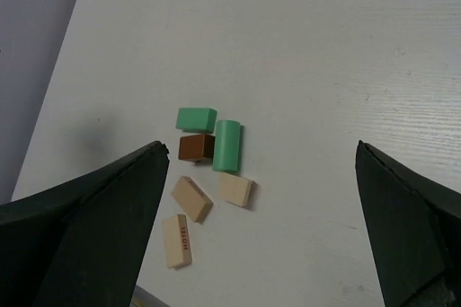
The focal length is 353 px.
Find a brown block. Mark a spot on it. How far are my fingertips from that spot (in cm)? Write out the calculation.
Where the fingertips would meet: at (261, 150), depth ≈ 14.9 cm
Brown block: at (196, 147), depth ≈ 43.6 cm
Ahead = object depth - fingertip depth = 43.6 - 14.9 = 28.7 cm
Right of the fingertips ≈ -9.2 cm
Down from the fingertips ≈ 2.8 cm
Total distance = sqrt(ahead^2 + right^2 + down^2) = sqrt(28.7^2 + (-9.2)^2 + 2.8^2) = 30.3 cm
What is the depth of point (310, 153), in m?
0.379
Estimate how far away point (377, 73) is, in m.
0.359
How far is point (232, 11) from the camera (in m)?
0.506
